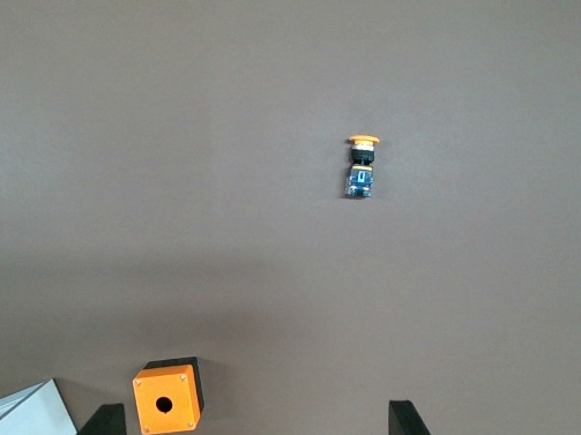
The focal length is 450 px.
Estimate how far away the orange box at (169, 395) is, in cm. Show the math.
True size ≈ 8.6 cm
Opposite edges: (135, 401), (201, 391)
Apparent size = √((201 - 135)² + (401 - 391)²) = 67 px
Depth = focal length × true size / apparent size = 450 × 8.6 / 67 = 57.8 cm
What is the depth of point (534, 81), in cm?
58.2
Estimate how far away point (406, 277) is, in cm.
61.6
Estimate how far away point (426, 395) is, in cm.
63.5
